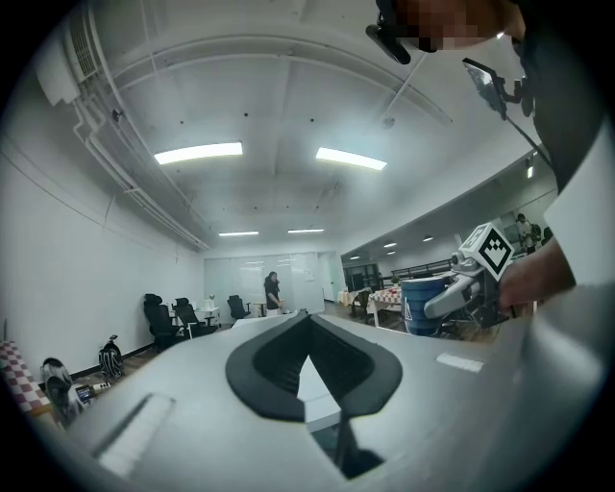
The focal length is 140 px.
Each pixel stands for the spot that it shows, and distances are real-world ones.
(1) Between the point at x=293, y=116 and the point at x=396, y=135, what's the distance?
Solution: Roughly 2.13 metres in a straight line.
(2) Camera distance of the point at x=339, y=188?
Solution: The camera is 4.36 metres from the point at x=339, y=188.
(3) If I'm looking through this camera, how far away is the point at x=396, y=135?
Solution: Around 2.34 metres.
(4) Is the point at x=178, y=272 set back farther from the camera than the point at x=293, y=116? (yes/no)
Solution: Yes
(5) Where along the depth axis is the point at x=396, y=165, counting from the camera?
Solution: Roughly 3.03 metres.
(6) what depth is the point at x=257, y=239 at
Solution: 5.74 metres.
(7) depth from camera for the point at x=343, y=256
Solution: Depth: 6.30 metres.
